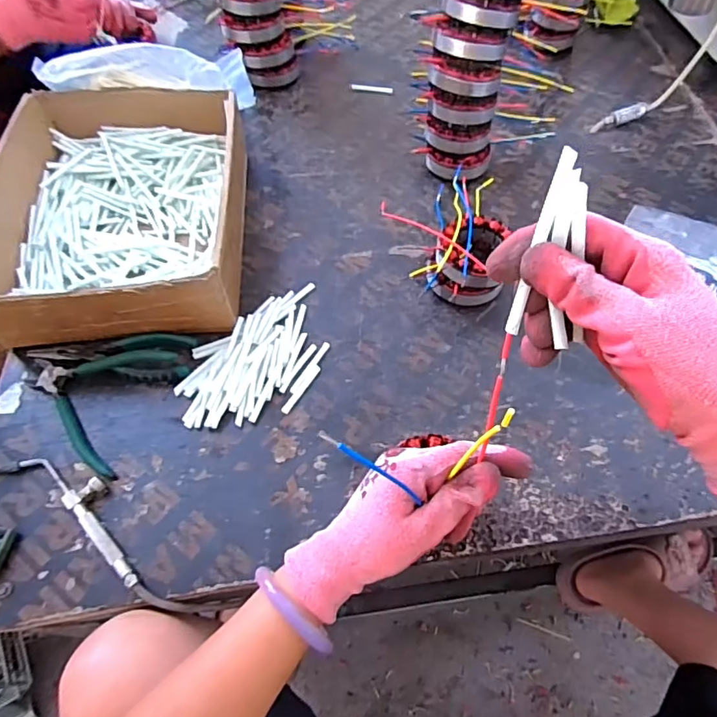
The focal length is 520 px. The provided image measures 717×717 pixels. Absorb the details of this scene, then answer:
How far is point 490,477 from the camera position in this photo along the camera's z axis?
0.294 m

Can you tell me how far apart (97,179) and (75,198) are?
43 millimetres

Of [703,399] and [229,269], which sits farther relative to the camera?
[229,269]

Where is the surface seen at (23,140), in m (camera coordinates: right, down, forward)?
(-0.372, -0.243, 0.630)

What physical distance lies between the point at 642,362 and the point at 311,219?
517 mm

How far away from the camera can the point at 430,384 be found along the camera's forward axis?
0.529 m

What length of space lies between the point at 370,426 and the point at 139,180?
42.9 centimetres

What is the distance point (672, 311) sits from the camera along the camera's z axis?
0.667 ft

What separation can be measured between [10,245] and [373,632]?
0.784m

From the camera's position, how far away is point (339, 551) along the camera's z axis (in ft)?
1.030

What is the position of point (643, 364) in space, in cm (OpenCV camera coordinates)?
(11.9, 0.3, 20.6)

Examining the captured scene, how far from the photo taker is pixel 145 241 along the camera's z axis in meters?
0.626

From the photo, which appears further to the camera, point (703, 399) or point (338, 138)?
point (338, 138)

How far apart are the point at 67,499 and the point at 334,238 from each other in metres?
0.390

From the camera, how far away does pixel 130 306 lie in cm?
52.1

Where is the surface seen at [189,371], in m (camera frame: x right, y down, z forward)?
(-0.166, 0.014, 0.538)

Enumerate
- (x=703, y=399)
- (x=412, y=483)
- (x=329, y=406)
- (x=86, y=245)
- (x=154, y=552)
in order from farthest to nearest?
(x=86, y=245) → (x=329, y=406) → (x=154, y=552) → (x=412, y=483) → (x=703, y=399)

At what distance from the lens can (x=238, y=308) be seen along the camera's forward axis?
58.2 centimetres

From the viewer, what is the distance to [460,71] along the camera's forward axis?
0.606 meters

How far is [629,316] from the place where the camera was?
209mm

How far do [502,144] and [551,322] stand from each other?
577 millimetres

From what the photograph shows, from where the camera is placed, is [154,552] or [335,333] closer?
[154,552]

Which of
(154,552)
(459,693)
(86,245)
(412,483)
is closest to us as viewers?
(412,483)
